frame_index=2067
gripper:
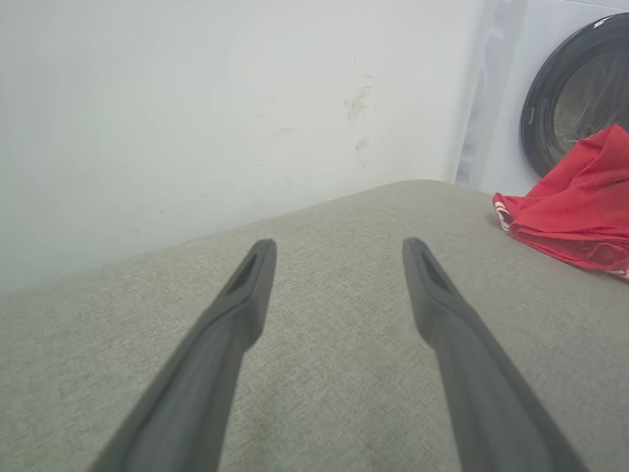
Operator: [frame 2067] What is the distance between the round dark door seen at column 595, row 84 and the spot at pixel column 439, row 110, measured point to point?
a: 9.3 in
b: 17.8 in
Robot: b
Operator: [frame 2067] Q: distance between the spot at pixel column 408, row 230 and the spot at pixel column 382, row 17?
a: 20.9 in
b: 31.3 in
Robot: a
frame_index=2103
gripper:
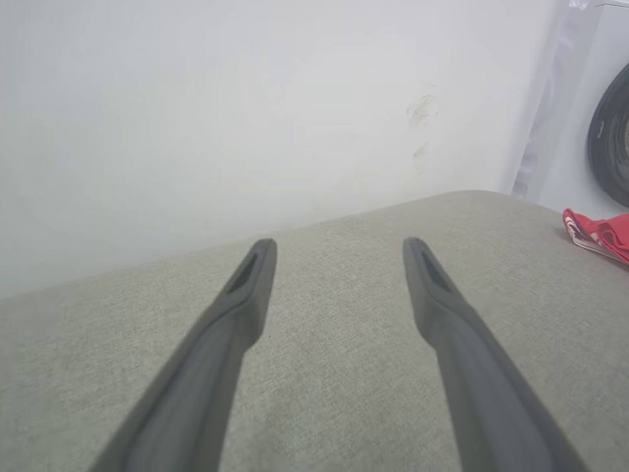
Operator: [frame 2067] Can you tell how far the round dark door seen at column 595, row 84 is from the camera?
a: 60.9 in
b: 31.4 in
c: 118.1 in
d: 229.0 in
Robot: b
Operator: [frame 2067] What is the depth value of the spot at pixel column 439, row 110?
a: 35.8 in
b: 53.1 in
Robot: a
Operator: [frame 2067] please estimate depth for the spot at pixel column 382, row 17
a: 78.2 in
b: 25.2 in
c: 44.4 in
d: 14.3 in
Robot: b
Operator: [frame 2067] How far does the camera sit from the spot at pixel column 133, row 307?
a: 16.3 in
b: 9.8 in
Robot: b
